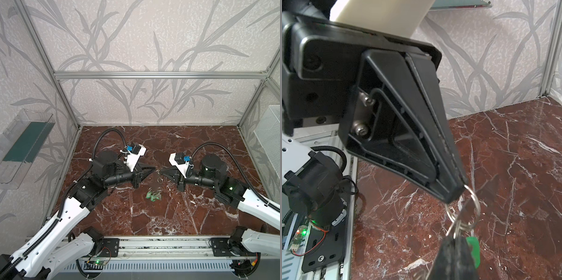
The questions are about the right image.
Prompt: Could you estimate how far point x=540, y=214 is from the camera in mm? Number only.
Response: 406

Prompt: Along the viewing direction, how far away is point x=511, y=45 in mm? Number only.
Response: 663

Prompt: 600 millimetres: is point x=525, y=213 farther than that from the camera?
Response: No.

